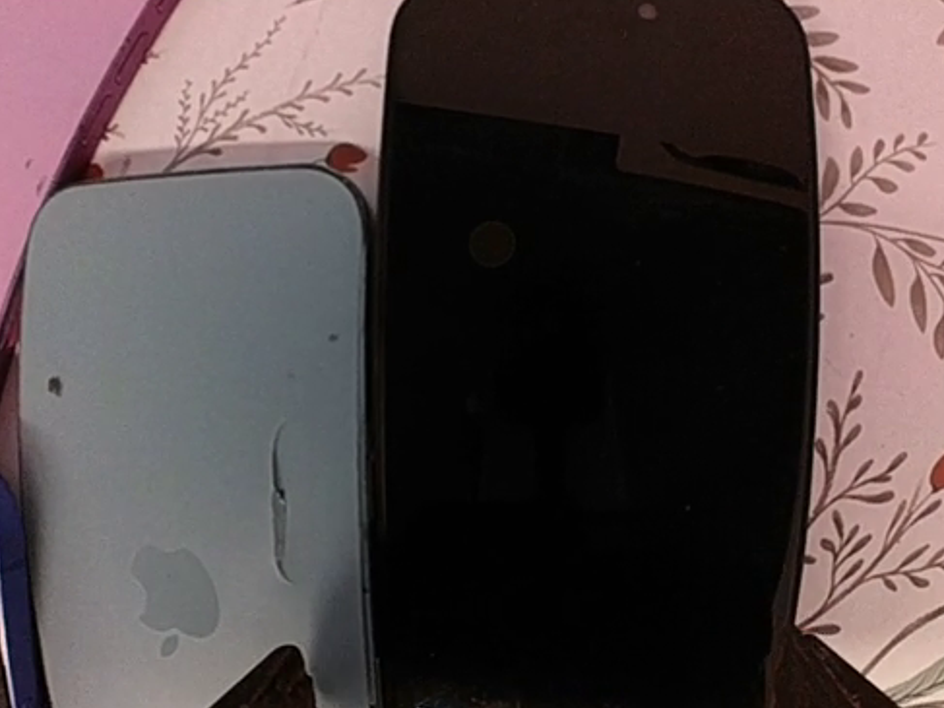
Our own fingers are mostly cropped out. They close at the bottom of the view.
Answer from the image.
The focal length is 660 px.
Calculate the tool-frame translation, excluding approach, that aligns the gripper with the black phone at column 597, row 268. right 0.8 cm, up 5.5 cm
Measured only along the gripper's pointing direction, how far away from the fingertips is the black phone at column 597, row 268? about 3.4 cm
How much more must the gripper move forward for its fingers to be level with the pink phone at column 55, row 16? about 6.0 cm
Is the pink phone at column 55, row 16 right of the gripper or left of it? left
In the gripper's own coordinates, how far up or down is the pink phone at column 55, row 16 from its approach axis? up 10.6 cm
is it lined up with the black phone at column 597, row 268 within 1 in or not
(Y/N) N
